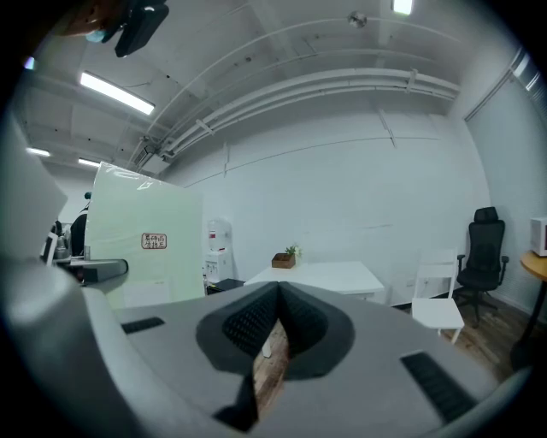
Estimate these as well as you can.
1. Which one is more distant from the lens: pixel (x=338, y=108) or pixel (x=210, y=122)? Tell me briefly.
It's pixel (x=210, y=122).
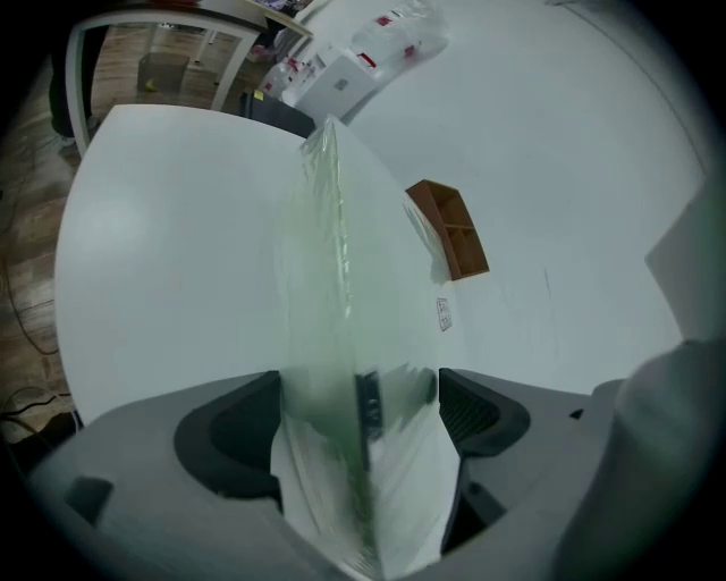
2. Which one is more distant from the lens: pixel (x=521, y=257) or pixel (x=423, y=186)? Tell me briefly.
It's pixel (x=521, y=257).
